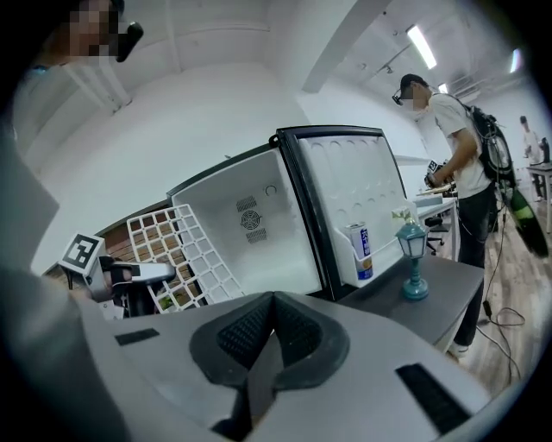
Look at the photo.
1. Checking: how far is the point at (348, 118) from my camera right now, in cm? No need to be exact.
I'd estimate 100 centimeters.
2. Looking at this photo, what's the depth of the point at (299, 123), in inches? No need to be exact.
About 35 inches from the camera.
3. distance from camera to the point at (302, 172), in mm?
Its depth is about 268 millimeters.
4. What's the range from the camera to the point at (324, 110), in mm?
930 millimeters or so.
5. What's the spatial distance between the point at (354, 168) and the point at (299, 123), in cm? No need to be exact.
Just about 89 centimeters.
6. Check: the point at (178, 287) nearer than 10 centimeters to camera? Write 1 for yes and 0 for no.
0
